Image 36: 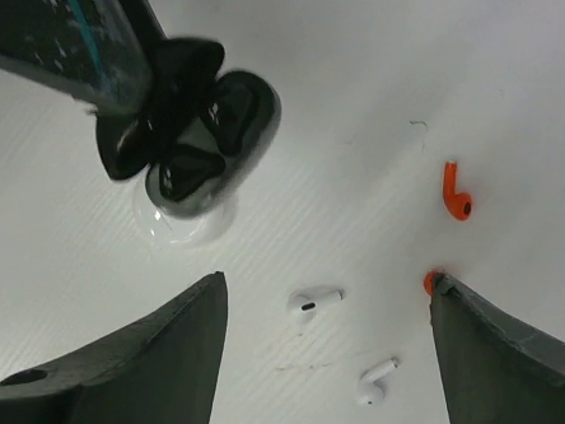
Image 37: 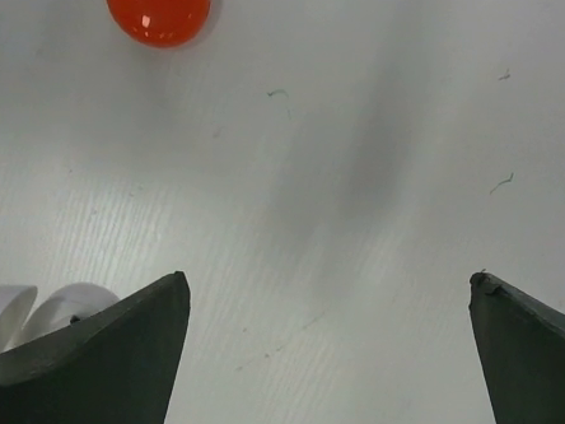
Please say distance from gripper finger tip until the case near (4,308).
8.2cm
